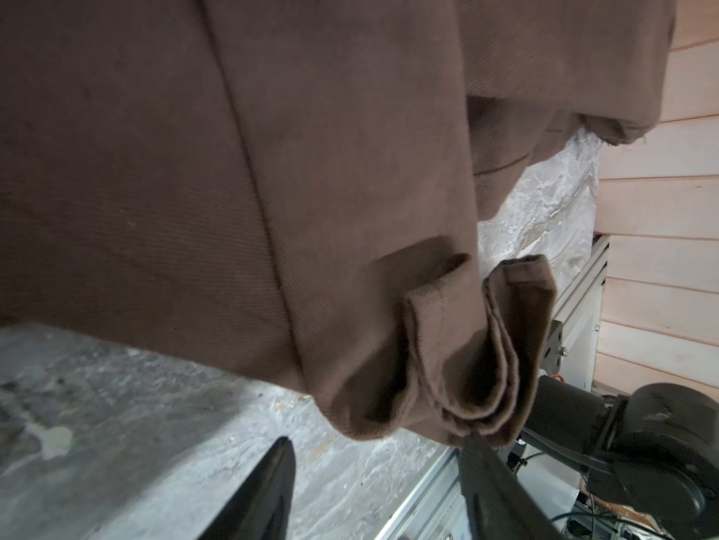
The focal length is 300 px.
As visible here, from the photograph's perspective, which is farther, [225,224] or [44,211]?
[225,224]

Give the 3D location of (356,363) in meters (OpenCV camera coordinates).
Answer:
(-0.001, 0.037, 0.128)

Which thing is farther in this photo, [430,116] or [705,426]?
[705,426]

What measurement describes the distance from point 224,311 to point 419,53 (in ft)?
0.32

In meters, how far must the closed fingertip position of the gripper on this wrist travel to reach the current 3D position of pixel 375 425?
0.03

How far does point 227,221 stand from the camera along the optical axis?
93 mm

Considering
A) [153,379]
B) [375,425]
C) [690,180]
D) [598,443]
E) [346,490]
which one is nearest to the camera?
[153,379]

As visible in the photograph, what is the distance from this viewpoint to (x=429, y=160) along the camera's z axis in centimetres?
11.6

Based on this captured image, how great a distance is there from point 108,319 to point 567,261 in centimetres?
39.3

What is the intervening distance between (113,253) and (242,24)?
0.201ft

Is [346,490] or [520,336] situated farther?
[520,336]

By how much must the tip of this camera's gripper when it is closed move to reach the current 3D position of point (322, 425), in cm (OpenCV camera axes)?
(-2.1, 1.2, 4.3)

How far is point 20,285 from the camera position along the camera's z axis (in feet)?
0.23

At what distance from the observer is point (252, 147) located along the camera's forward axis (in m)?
0.09

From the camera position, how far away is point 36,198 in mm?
69

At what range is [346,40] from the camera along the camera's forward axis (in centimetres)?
8.7

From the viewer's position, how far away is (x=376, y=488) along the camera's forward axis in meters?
0.17

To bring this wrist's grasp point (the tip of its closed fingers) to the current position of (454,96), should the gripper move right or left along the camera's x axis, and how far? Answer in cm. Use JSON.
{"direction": "right", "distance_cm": 2.9}

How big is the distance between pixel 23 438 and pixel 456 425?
0.14 m

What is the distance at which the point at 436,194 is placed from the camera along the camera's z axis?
0.12 m

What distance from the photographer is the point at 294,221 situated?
0.335 feet

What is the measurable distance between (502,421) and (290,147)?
5.56 inches

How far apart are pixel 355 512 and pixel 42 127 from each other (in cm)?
18.8

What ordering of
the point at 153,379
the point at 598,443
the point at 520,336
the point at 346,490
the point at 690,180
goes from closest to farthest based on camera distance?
the point at 153,379 < the point at 346,490 < the point at 520,336 < the point at 598,443 < the point at 690,180

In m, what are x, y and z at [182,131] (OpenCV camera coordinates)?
(-0.045, -0.033, 0.081)

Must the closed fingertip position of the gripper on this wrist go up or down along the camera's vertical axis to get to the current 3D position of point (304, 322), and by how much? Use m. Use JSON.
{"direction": "up", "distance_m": 0.035}

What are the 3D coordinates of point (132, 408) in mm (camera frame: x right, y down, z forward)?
(-64, 37, 89)
